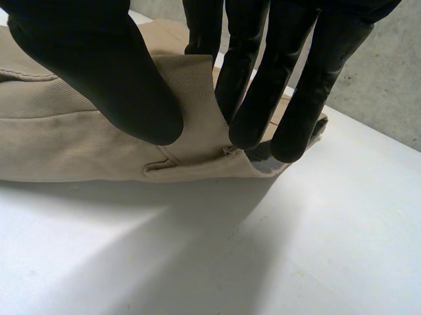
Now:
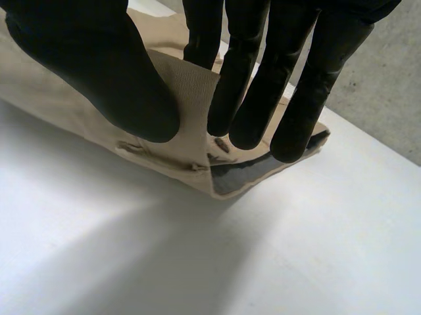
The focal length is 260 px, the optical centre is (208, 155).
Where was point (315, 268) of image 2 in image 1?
[328, 270]
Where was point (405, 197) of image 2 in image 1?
[415, 186]
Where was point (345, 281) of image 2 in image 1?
[361, 282]
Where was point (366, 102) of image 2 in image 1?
[363, 94]
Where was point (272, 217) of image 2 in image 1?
[276, 220]
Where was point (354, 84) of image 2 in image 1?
[349, 77]
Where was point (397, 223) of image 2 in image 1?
[410, 215]
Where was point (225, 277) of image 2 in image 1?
[230, 289]
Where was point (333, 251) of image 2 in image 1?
[345, 250]
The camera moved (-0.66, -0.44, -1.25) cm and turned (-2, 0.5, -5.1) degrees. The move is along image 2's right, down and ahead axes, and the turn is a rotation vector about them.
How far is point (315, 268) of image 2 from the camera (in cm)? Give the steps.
In image 1: (328, 270)
Lens distortion: small
With the camera's turn undone = (328, 270) rotated by (2, -0.5, 5.1) degrees = (313, 269)
Disparity in x = 313 − 315 = -2 px, too small to triangulate
Depth by eye ≈ 20.9 cm
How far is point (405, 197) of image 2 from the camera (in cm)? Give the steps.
In image 1: (415, 186)
Lens distortion: small
With the camera's turn undone = (415, 186) rotated by (2, -0.5, 5.1) degrees = (407, 195)
Disparity in x = 407 − 405 = 2 px, too small to triangulate
Depth by eye ≈ 39.3 cm
